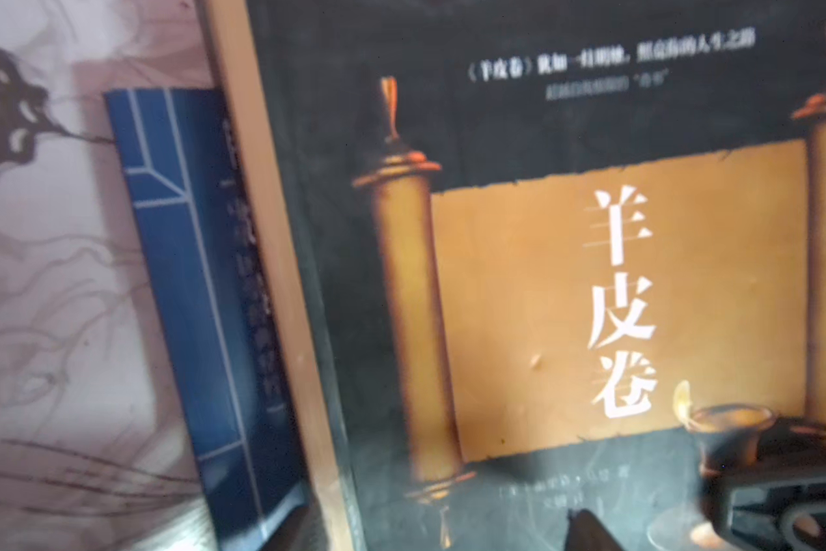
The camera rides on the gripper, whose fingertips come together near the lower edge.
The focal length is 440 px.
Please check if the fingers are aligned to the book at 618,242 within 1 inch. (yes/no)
No
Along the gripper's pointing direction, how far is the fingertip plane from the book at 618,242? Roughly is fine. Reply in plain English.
The along-axis distance from the fingertips to the book at 618,242 works out to 1 inch.
